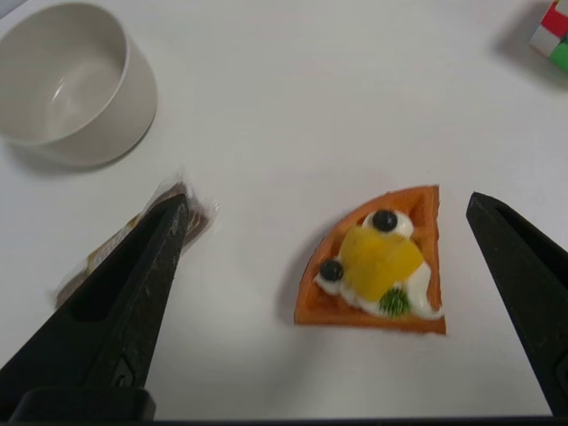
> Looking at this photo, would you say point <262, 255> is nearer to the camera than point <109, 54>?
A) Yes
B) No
A) Yes
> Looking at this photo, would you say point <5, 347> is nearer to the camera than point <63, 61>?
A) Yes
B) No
A) Yes
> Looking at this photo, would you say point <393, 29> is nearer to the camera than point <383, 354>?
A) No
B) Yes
A) No
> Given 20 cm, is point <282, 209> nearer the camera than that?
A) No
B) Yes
A) No
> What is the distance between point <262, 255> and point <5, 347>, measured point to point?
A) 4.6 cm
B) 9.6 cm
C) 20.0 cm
C) 20.0 cm
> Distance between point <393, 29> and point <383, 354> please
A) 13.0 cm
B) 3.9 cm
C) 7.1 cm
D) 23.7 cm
D) 23.7 cm
